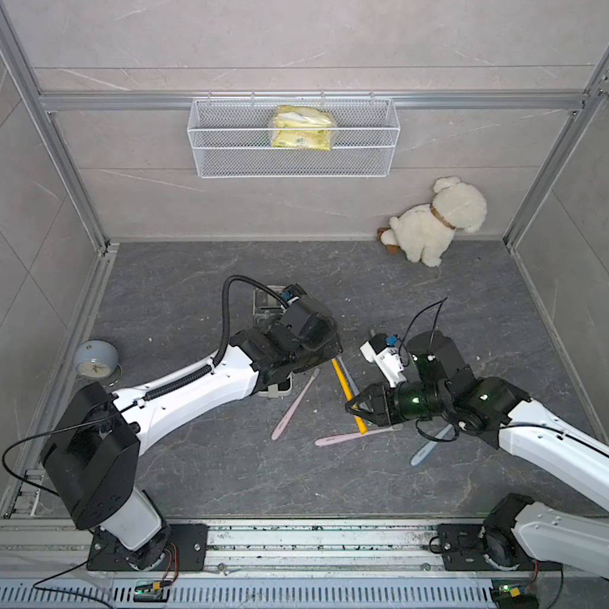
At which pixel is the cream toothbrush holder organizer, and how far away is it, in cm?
(272, 305), 108.0 cm
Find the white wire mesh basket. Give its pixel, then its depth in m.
(365, 140), 0.907 m
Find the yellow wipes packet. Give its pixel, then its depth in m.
(306, 127), 0.892 m
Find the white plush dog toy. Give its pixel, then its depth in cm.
(423, 233), 111.5 cm
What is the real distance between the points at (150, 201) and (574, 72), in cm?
103.9
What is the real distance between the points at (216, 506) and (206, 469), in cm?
7.0
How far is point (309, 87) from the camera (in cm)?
93.0
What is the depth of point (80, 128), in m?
1.003
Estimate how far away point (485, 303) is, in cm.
109.5
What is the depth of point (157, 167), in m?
1.081
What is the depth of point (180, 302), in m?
1.091
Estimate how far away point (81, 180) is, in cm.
110.8
